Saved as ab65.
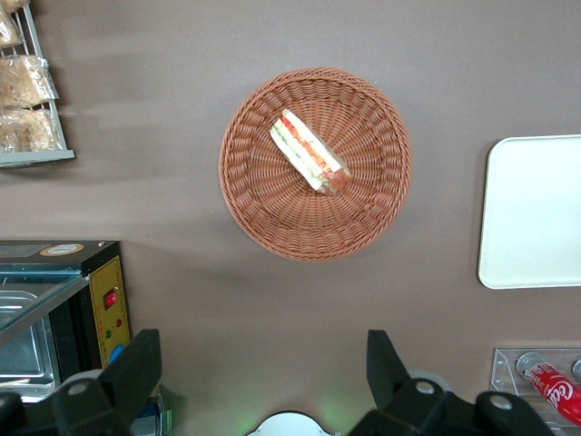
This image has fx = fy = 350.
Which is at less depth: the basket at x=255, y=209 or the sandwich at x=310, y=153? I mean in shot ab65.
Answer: The sandwich.
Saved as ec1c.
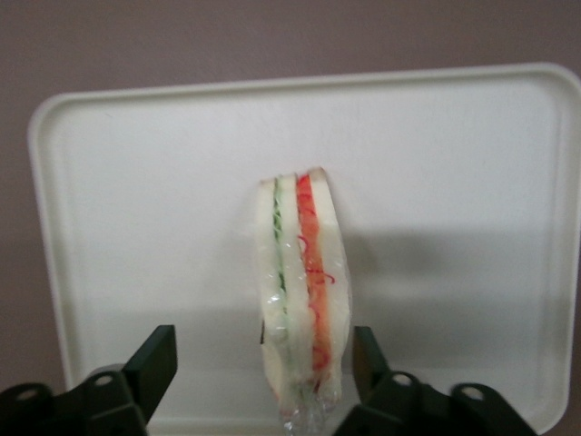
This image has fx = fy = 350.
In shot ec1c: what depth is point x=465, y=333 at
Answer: About 25.9 centimetres.
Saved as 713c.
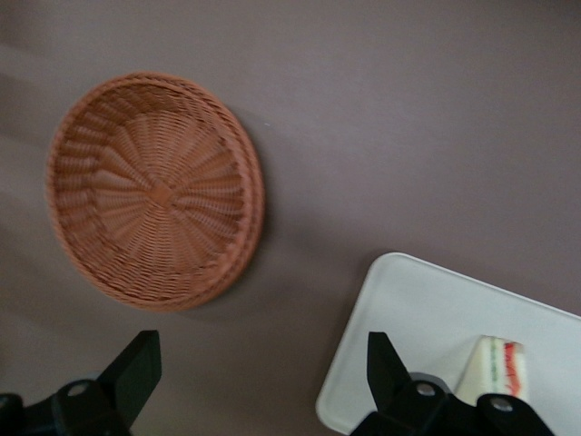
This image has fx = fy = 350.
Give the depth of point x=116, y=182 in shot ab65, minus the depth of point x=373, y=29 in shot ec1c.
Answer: 37.0 centimetres.
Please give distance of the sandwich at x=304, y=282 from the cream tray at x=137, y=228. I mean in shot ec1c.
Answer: About 14.4 centimetres.
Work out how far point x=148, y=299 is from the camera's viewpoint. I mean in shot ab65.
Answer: About 65.4 centimetres.
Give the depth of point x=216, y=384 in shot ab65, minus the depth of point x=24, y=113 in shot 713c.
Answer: 19.0 centimetres.
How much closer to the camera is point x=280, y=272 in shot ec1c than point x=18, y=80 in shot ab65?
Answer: 32.2 centimetres.
